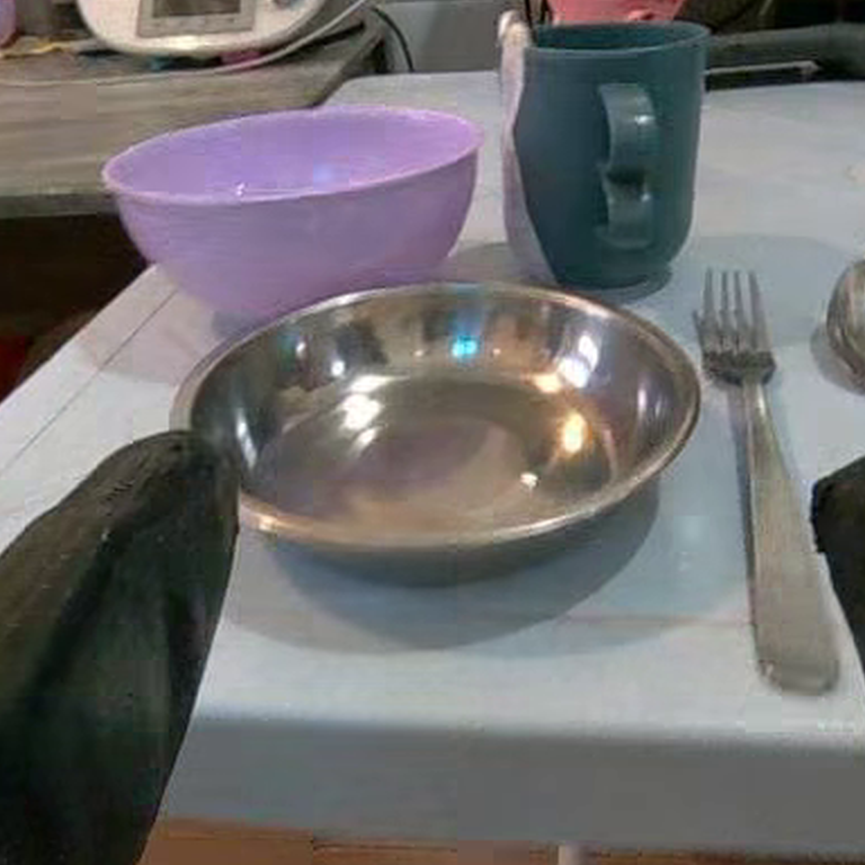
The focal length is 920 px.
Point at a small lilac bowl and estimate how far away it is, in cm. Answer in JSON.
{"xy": [269, 212], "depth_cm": 28.6}
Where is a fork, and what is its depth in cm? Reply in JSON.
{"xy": [789, 622], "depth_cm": 20.3}
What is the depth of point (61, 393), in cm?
31.9
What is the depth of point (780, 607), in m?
0.207
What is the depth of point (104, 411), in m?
0.303
